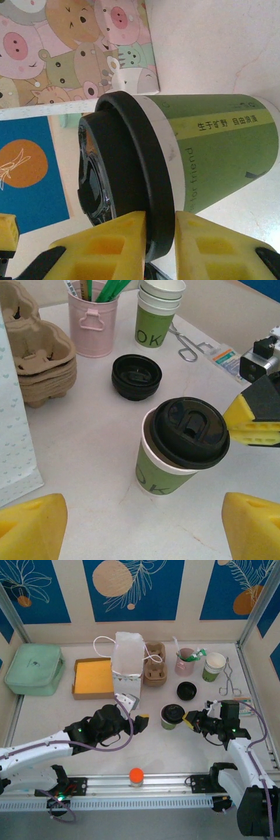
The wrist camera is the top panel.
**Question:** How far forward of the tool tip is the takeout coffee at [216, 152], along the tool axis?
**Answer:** 0.028 m

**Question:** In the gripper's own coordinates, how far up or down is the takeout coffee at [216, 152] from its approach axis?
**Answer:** 0.017 m up

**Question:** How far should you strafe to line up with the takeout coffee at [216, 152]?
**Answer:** 0.027 m right

